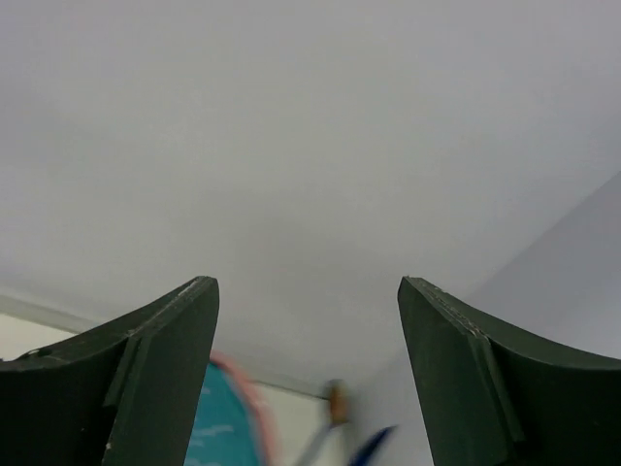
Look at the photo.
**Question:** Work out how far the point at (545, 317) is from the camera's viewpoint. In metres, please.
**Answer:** The distance from the camera to the point at (545, 317) is 0.477 m.

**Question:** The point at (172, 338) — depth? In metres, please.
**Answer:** The distance between the lens and the point at (172, 338) is 0.102 m.

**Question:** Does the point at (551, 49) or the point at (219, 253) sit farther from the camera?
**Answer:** Measured from the camera, the farther of the point at (551, 49) and the point at (219, 253) is the point at (219, 253).

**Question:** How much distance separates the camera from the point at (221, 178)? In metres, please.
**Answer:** The picture puts the point at (221, 178) at a depth of 0.429 m.

